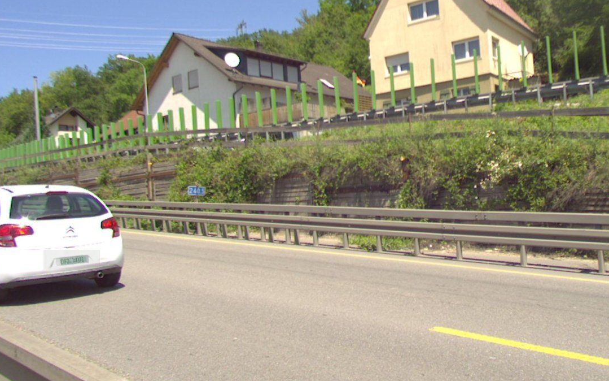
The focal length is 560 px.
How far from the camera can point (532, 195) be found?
1078 centimetres

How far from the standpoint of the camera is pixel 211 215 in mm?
17994

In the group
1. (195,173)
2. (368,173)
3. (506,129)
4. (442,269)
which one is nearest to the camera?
(442,269)

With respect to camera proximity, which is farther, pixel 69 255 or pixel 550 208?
pixel 550 208

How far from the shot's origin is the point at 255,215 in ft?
56.7

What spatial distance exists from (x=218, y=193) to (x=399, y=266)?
938 cm

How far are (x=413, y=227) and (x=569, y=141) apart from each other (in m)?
3.44

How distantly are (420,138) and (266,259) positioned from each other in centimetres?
467

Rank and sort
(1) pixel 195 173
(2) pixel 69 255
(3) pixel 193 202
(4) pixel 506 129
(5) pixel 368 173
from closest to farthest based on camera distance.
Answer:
(2) pixel 69 255 → (4) pixel 506 129 → (5) pixel 368 173 → (3) pixel 193 202 → (1) pixel 195 173

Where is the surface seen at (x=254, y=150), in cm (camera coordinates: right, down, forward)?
(-147, -119, 1735)

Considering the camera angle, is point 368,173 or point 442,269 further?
point 368,173

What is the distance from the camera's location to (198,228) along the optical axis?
1698 centimetres

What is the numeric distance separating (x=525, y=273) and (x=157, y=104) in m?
41.1

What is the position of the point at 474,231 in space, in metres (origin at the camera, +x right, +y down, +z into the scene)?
(3.05, 0.72, 9.82)

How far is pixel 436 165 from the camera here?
41.8ft

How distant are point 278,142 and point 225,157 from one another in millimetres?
1739

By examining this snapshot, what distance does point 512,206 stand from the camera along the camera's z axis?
11119 mm

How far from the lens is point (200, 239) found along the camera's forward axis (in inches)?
638

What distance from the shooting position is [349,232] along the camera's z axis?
1214cm

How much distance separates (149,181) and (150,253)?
48.1 ft

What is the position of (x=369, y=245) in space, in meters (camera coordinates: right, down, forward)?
(1.50, 1.22, 12.95)

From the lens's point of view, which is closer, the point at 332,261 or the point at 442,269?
the point at 442,269

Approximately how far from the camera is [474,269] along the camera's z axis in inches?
365
